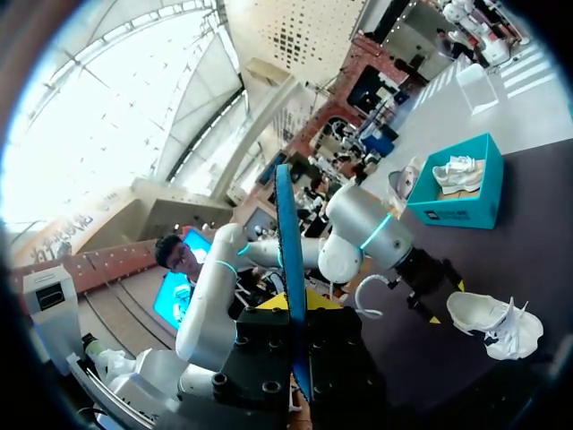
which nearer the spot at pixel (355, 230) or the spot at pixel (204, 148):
the spot at pixel (355, 230)
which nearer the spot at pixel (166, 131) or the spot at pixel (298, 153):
the spot at pixel (166, 131)
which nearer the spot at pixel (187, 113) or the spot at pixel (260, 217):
the spot at pixel (187, 113)
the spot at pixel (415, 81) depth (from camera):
4.18m
